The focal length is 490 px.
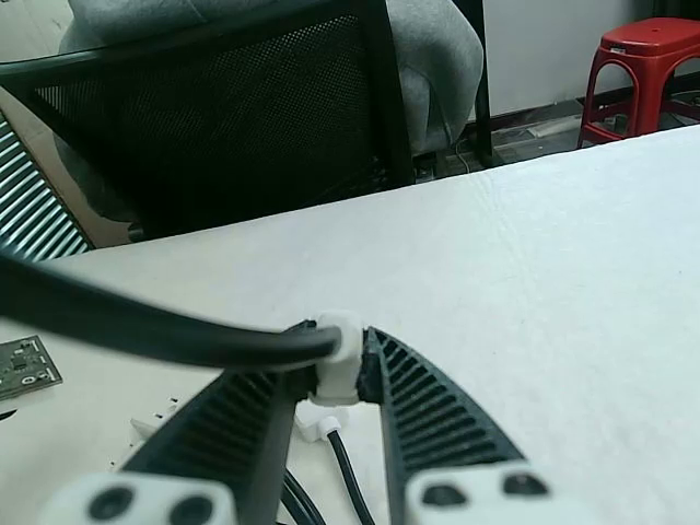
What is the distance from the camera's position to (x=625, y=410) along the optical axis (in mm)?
236

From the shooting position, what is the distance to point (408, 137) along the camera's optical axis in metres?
0.617

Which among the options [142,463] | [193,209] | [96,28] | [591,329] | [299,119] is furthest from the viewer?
[193,209]

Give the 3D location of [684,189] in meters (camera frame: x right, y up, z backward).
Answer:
(0.236, 0.054, -0.361)

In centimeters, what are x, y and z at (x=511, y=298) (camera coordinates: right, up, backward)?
(9.5, -2.2, -31.1)

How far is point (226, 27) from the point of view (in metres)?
0.471

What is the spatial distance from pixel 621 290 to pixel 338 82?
14.83 inches

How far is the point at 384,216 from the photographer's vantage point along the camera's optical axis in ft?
1.375

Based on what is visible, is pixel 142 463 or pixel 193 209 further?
pixel 193 209

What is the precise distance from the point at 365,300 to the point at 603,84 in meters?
1.760

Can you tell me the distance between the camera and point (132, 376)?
327mm

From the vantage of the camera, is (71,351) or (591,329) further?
(71,351)

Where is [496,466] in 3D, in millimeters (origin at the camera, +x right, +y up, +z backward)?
(22, -33, -81)

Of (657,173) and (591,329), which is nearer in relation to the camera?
(591,329)

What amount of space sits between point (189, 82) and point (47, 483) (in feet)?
1.287

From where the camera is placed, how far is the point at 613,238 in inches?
13.20

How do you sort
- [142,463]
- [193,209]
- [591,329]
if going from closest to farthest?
[142,463] < [591,329] < [193,209]

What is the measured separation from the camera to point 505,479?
0.257 ft

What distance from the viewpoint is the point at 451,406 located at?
0.099m

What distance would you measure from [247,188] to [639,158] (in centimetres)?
44.4

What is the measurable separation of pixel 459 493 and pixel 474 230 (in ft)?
1.032

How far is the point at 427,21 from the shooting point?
52.3cm

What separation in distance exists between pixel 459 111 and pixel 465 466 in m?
0.597
